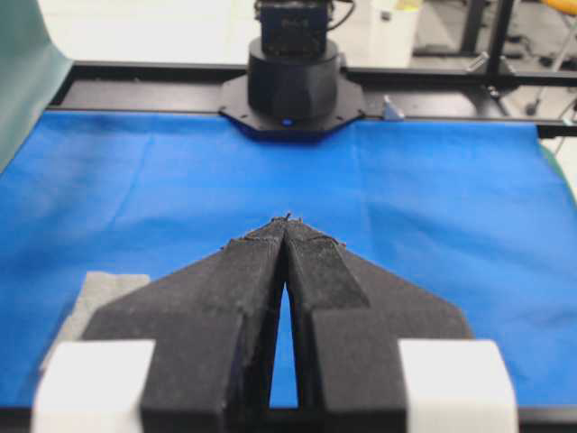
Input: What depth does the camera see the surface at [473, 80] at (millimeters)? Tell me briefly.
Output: The surface at [473, 80] is at a depth of 879 mm.
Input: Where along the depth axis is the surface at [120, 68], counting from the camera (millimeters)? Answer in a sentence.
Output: The surface at [120, 68] lies at roughly 854 mm from the camera.
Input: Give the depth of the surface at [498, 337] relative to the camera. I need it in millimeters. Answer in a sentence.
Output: The distance between the camera and the surface at [498, 337] comes out to 102 mm.
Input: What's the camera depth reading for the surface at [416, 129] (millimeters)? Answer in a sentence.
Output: In this image, the depth of the surface at [416, 129] is roughly 756 mm.
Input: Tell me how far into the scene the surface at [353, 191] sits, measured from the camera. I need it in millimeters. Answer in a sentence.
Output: Seen from the camera, the surface at [353, 191] lies at a depth of 642 mm.
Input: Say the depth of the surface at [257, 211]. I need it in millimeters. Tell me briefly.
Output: The surface at [257, 211] sits 609 mm from the camera.
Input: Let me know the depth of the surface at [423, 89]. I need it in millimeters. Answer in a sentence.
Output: The estimated depth of the surface at [423, 89] from the camera is 860 mm.
